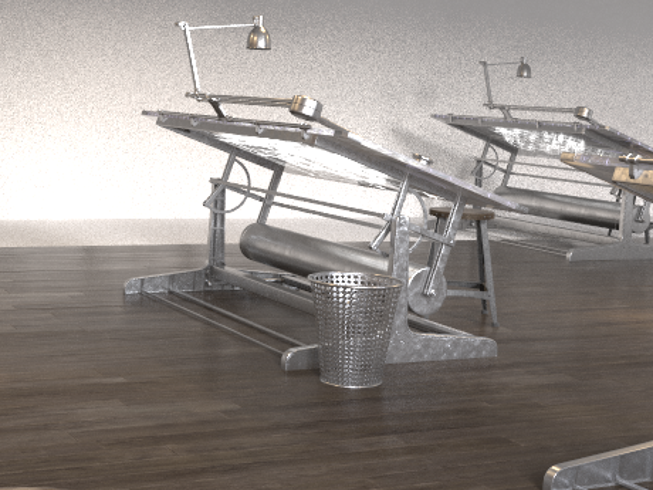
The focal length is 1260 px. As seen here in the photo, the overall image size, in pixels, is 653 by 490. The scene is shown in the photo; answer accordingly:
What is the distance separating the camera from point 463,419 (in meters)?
4.19

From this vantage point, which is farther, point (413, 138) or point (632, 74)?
point (632, 74)

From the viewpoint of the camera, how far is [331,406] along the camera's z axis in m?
4.26

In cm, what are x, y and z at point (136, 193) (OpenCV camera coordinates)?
(-148, -40, 973)

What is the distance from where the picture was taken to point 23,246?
7.82m

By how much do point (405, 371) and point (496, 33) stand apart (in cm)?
688

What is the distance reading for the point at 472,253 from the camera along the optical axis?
28.3 feet

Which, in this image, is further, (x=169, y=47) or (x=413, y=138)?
(x=413, y=138)

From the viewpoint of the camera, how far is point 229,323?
5.63 m

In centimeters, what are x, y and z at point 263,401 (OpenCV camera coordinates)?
(-21, 52, 428)

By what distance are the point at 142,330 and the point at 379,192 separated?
18.6 ft

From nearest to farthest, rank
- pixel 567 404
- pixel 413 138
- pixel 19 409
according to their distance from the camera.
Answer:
pixel 19 409
pixel 567 404
pixel 413 138

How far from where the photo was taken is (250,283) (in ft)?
19.8

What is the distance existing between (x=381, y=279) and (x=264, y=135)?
2.53 ft

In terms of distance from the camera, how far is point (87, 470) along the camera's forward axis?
11.2ft

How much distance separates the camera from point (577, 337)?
227 inches

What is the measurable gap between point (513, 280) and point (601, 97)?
4960 millimetres

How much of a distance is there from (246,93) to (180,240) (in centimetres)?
199

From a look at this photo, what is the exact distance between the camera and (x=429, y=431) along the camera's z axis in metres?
4.03

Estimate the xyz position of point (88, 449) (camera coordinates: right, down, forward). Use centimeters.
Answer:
(-68, 58, 361)

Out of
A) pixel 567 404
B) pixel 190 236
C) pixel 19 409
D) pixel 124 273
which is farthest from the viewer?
pixel 190 236

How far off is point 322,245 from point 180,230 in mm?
3482

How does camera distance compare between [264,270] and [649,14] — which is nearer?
[264,270]
